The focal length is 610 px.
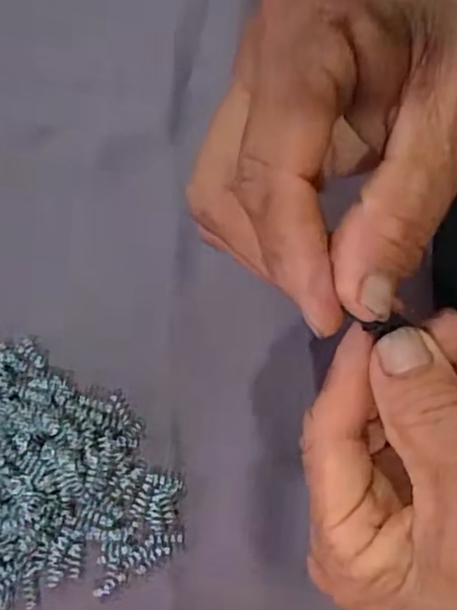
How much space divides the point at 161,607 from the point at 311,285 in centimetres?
15.1

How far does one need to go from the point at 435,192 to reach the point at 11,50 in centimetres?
22.6

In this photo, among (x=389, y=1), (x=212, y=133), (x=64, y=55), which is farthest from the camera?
(x=64, y=55)

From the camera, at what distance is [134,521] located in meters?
0.236

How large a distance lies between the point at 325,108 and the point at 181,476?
15.4 cm

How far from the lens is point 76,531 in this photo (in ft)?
0.769

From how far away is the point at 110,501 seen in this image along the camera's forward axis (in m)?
0.237

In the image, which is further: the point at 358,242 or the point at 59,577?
the point at 59,577

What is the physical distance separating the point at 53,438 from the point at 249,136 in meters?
0.151

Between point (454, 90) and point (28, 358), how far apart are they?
0.186 metres

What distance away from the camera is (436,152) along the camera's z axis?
15.2 centimetres

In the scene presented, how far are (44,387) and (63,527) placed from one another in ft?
0.185

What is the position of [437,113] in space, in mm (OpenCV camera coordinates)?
(51, -46, 152)

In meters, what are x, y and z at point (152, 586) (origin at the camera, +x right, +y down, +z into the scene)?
(-0.030, 0.111, 0.231)

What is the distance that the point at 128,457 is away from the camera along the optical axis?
0.242 meters

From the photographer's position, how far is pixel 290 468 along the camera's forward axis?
0.782 feet

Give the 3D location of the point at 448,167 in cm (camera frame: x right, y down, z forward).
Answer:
(5.4, -3.3, 15.3)

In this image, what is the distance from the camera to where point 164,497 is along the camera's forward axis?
23.9 cm

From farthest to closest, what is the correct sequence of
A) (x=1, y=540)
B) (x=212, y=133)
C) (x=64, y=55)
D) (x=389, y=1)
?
(x=64, y=55)
(x=1, y=540)
(x=212, y=133)
(x=389, y=1)

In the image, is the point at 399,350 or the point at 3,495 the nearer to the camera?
the point at 399,350

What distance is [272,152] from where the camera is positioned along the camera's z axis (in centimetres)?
14.5

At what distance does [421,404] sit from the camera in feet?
0.519
